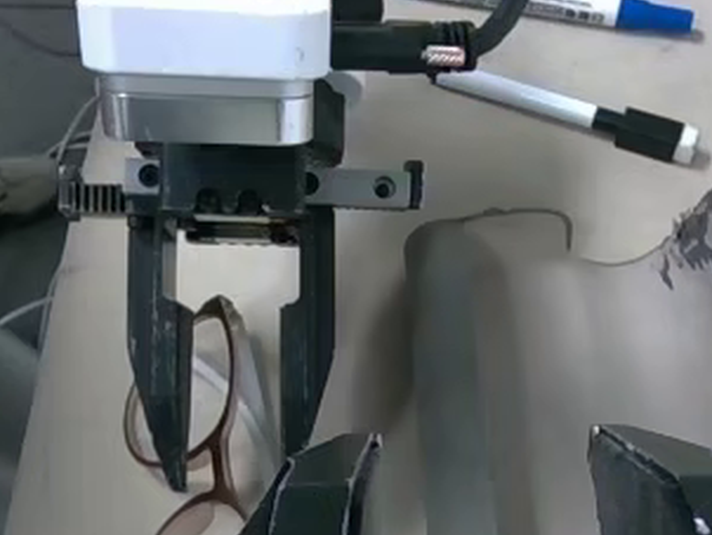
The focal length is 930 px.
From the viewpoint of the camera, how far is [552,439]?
0.891 feet

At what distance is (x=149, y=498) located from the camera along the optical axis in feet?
0.891

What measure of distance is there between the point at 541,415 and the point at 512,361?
2.0 centimetres

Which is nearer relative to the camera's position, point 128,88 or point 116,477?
point 128,88

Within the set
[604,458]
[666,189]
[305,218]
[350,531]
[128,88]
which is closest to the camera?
[350,531]

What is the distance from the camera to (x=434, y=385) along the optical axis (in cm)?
28.3

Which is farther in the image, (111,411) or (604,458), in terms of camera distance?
(111,411)

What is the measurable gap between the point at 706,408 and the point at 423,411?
0.086 m

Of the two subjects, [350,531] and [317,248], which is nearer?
[350,531]

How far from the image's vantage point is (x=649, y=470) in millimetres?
83

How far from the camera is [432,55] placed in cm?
22.9

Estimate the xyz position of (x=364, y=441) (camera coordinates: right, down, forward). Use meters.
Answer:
(0.001, 0.018, 0.094)

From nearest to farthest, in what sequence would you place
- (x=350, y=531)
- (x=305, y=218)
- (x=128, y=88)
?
(x=350, y=531)
(x=128, y=88)
(x=305, y=218)

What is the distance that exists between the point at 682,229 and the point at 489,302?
0.068 m

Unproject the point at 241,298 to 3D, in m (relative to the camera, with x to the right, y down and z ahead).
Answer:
(-0.038, 0.011, 0.314)

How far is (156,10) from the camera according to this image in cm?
17.8

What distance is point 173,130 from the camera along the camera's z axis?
196mm

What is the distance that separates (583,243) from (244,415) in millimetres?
132

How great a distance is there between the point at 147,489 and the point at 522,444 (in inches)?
4.39

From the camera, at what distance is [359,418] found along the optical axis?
0.932ft

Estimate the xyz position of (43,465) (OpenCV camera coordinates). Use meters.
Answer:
(-0.095, 0.060, 0.280)

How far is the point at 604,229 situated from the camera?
0.331 meters

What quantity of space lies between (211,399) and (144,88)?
128mm
